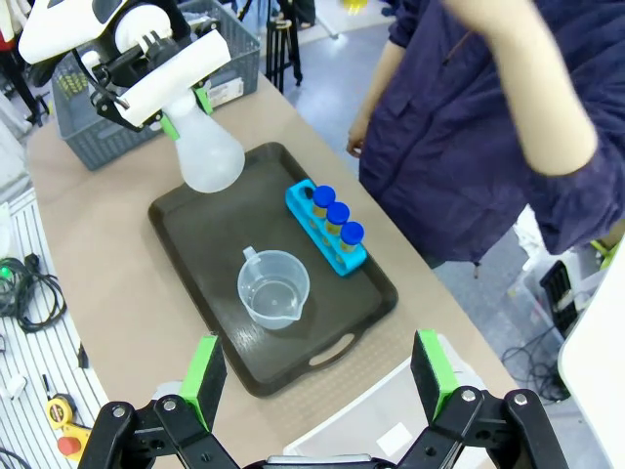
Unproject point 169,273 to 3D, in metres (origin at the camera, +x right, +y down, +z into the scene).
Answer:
(-0.248, 0.055, 0.576)

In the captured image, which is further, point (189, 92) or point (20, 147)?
point (20, 147)

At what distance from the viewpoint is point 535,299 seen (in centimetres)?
147.0

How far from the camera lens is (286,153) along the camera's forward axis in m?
0.661

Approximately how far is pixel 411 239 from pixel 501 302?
117.3 centimetres

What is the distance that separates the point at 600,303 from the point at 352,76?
197.6cm

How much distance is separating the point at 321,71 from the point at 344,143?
62.6cm

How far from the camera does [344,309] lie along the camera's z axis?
578 millimetres

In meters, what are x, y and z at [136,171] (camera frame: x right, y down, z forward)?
(-0.359, -0.141, 0.650)

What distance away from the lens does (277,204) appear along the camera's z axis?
643 millimetres

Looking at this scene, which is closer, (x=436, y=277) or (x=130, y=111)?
(x=130, y=111)

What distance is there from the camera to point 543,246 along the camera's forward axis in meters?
1.677

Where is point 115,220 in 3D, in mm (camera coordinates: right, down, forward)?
(-376, -39, 605)

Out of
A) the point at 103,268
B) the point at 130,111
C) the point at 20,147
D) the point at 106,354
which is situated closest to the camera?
the point at 130,111

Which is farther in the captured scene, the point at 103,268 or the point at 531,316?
the point at 531,316

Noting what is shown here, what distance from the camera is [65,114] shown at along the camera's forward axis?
2.052 ft

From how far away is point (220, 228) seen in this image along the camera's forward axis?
614 mm

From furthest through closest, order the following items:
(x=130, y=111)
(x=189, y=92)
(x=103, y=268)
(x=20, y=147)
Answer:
(x=20, y=147), (x=103, y=268), (x=189, y=92), (x=130, y=111)

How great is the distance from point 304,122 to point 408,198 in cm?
27.3

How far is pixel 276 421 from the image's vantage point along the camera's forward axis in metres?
0.498

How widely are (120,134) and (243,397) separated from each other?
540 millimetres

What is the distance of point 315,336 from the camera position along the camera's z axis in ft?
1.823

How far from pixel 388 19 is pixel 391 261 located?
107.54 inches
